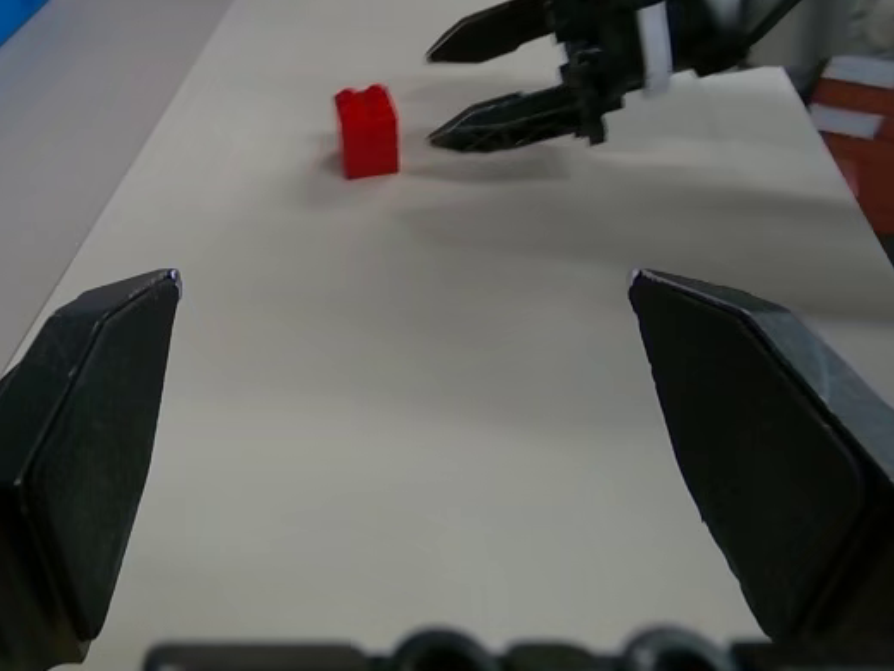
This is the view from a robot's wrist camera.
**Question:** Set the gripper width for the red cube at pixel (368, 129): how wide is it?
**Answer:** 3.0 cm

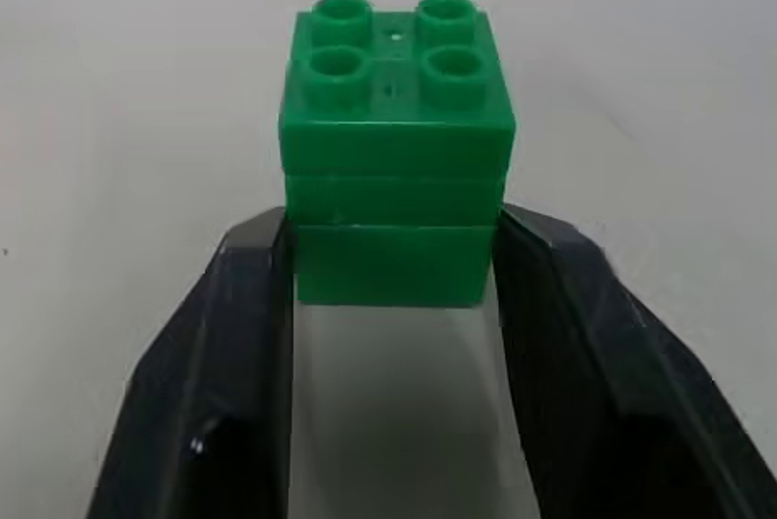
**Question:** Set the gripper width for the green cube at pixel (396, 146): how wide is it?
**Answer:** 3.1 cm

